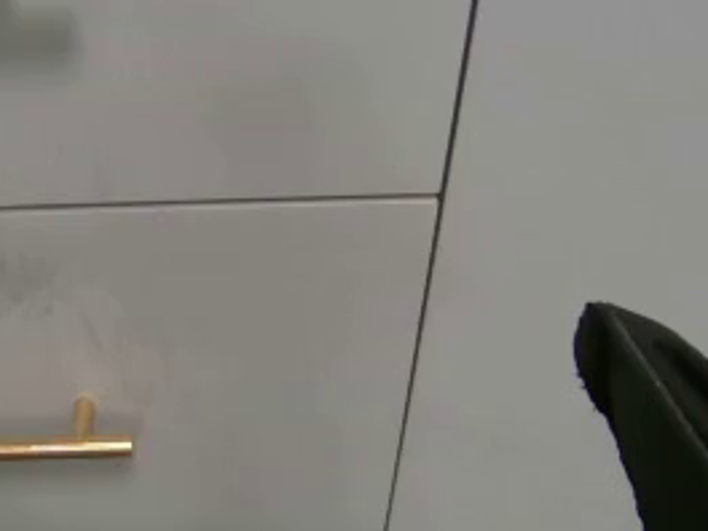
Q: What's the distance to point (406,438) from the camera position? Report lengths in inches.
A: I'd say 18.4 inches.
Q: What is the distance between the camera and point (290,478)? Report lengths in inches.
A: It's roughly 18.9 inches from the lens.
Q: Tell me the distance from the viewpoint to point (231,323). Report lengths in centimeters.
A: Its depth is about 39.7 centimeters.
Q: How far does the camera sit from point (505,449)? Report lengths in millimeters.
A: 484 millimeters.
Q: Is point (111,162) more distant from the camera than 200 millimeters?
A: Yes
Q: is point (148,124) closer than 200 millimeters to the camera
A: No
